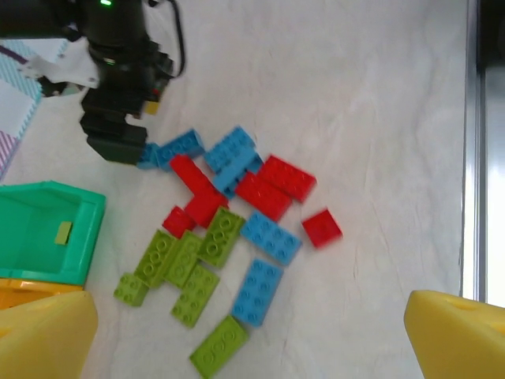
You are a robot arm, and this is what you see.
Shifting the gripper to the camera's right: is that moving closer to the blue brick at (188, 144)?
no
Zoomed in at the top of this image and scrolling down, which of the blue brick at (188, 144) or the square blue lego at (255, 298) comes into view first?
the blue brick
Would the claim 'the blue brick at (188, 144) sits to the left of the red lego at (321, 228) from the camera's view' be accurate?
yes
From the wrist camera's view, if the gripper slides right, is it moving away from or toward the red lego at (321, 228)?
toward
